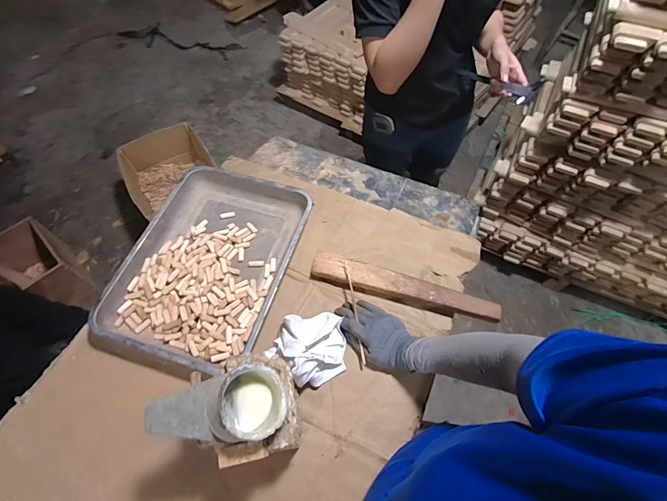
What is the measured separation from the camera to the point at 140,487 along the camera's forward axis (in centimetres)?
51.8

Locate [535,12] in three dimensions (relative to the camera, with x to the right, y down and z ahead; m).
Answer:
(0.947, -1.119, 1.654)

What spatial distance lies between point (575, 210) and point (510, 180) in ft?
0.74

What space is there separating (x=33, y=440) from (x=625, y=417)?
0.74 meters

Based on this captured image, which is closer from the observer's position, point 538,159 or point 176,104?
point 538,159

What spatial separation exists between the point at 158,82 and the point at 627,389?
2566 mm

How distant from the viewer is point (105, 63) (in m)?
2.23

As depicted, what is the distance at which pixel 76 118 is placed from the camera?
201.5cm

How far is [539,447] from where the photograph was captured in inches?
8.70

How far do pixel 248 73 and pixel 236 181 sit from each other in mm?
1727

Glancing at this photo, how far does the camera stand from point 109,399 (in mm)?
568

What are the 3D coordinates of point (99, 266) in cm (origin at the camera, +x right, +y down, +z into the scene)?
(-103.2, 7.0, 155.1)

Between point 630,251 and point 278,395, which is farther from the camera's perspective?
point 630,251

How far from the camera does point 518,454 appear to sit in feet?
0.77

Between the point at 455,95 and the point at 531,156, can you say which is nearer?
the point at 455,95

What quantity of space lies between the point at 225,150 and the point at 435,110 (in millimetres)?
1268

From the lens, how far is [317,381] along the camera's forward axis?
581mm

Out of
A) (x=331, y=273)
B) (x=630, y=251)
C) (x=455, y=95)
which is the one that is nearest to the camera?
(x=331, y=273)

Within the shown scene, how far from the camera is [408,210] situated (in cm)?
77.4

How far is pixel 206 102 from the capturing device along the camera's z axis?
2036 mm

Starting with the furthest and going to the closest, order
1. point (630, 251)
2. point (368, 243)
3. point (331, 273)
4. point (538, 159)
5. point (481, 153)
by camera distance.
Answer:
point (481, 153) → point (630, 251) → point (538, 159) → point (368, 243) → point (331, 273)

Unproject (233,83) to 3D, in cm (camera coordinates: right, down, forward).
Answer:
(-60.9, -101.7, 215.2)

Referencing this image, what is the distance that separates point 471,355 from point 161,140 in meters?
1.65
